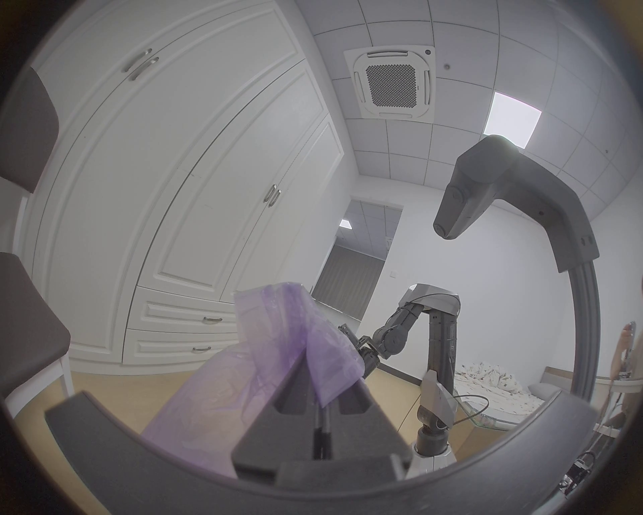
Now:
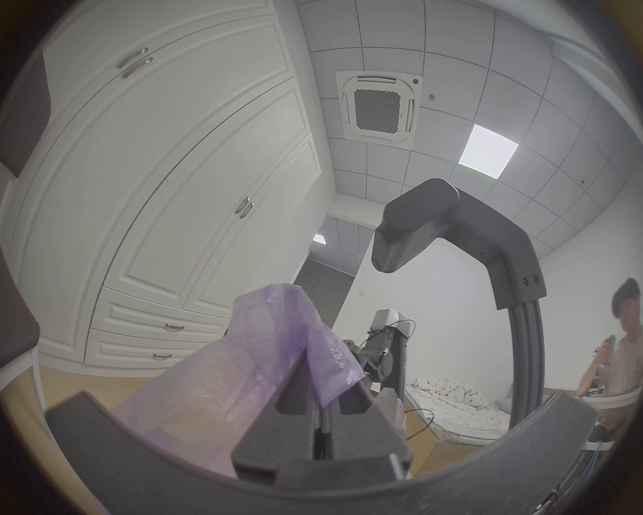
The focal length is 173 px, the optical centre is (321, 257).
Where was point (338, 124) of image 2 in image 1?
[353, 104]
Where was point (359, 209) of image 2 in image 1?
[384, 189]
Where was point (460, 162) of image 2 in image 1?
[485, 132]
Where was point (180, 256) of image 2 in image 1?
[213, 250]
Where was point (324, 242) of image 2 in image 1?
[350, 227]
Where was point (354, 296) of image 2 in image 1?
[385, 279]
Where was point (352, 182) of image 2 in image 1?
[375, 162]
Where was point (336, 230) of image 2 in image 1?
[361, 213]
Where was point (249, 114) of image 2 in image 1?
[265, 101]
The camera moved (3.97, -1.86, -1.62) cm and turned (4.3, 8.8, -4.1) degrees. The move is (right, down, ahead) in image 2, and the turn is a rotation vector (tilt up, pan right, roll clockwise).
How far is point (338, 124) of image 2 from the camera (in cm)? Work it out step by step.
Same point in image 1: (353, 104)
Lens distortion: too large to triangulate
Estimated depth ≈ 199.0 cm
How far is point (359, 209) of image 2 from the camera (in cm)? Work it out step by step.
Same point in image 1: (384, 189)
Lens distortion: small
With the camera's turn undone = (384, 189) rotated by (-4.3, -8.8, 4.1) degrees = (358, 210)
Disparity in x = 358 - 359 = -1 px, too small to triangulate
Estimated depth ≈ 309.1 cm
